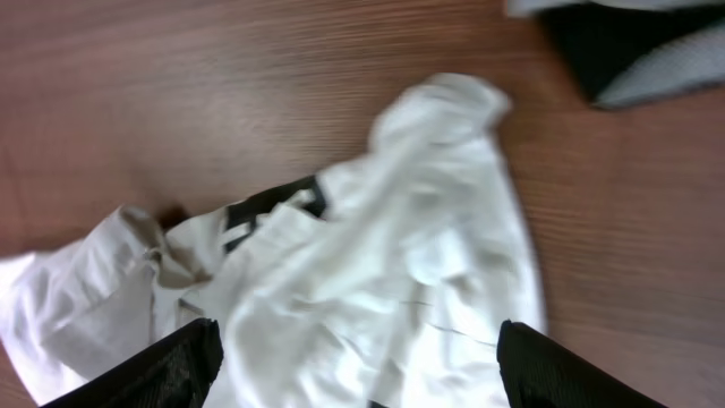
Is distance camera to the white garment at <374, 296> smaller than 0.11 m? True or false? False
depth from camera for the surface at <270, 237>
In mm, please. Approximately 202 mm
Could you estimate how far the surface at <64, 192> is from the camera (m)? Approximately 0.292 m
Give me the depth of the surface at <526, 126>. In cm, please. Approximately 17.6 cm
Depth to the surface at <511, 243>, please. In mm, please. Approximately 181 mm
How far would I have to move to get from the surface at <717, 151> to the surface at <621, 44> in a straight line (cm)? Approximately 6.5 cm
